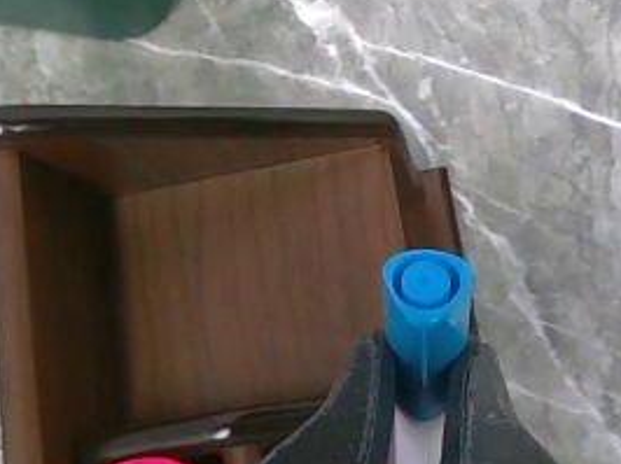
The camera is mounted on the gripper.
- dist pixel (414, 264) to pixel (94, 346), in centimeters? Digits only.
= 13.6
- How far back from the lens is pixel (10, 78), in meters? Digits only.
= 0.391
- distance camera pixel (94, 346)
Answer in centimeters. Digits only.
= 24.4
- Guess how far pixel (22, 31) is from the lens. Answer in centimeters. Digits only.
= 39.5
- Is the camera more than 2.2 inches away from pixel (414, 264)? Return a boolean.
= True
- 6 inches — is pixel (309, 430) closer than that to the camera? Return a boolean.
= True
